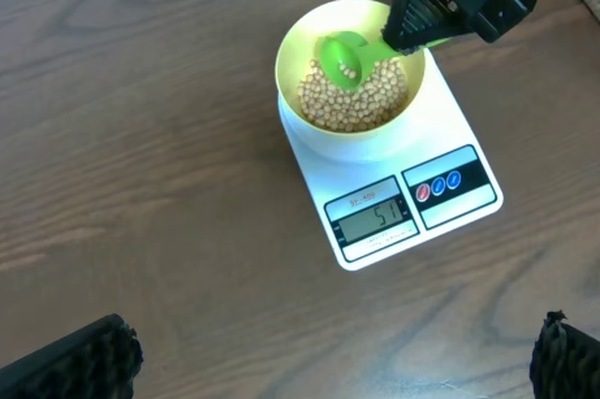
Input: Please say whether the white scale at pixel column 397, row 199 lies to the right of the robot's hand. True or false?
Output: True
Input: fingertips—the pale yellow bowl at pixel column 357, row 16 distance? Roughly is fine. Reply in plain English.
Output: Around 0.32m, I'd say.
Input: Tell me whether the jaws would still fall short of the white scale once pushed 0.4m along their axis. True or false?
Output: False
